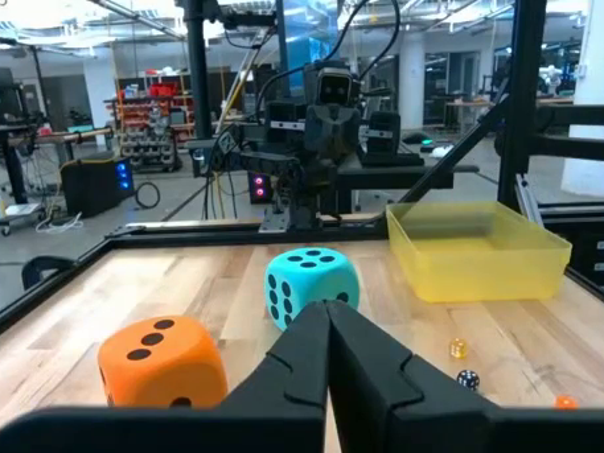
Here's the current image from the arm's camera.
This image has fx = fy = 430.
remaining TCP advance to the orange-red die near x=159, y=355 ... 16.4 cm.
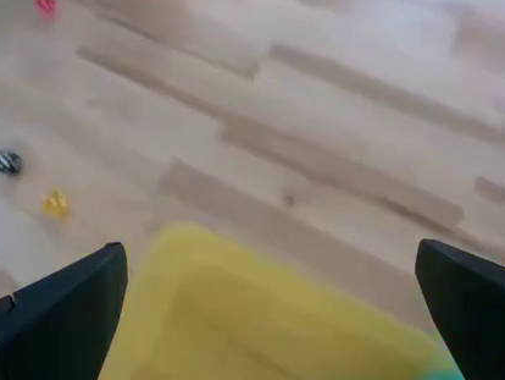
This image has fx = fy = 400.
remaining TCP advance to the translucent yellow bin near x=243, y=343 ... 11.5 cm.
